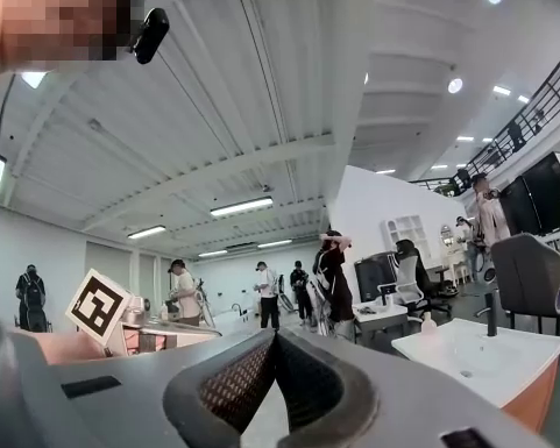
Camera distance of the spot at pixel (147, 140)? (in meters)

1.79 m

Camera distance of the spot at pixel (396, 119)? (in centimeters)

535 cm

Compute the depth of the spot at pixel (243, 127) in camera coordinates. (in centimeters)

198 cm

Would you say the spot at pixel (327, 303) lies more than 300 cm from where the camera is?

No

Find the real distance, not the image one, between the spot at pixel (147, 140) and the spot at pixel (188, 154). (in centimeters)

56 cm

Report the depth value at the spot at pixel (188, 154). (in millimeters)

2183 mm

